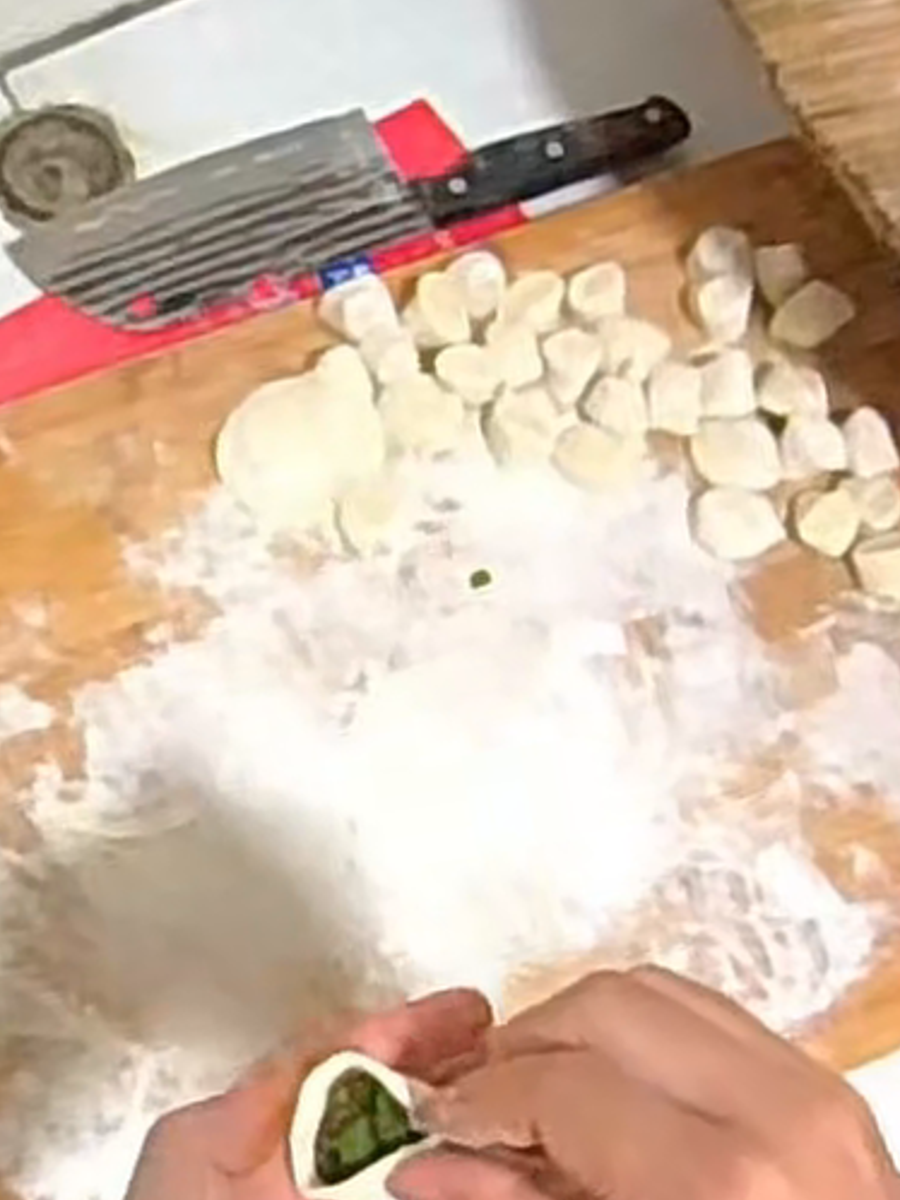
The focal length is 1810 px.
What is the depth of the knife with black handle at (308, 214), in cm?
80.7
